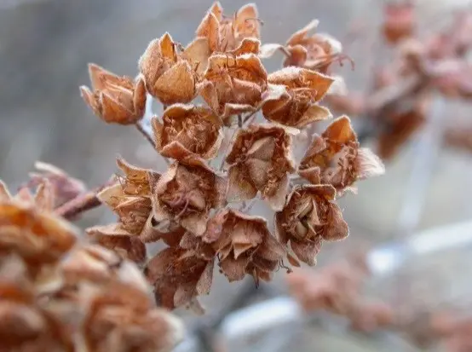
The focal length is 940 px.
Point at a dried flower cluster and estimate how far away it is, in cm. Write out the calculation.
Location: (341, 295)
Endpoints: (292, 273), (394, 320)
Apparent span = sqrt((394 - 292)**2 + (320 - 273)**2) = 112 px
Actual span ~ 2.1 cm
Distance from the camera = focal length * actual span / apparent span = 940 * 2.1 / 112 = 17.6 cm
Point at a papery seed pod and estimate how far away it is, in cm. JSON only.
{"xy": [261, 164], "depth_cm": 9.1}
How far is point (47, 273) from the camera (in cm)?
7.5
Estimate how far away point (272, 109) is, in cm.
9.3
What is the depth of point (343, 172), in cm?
9.5
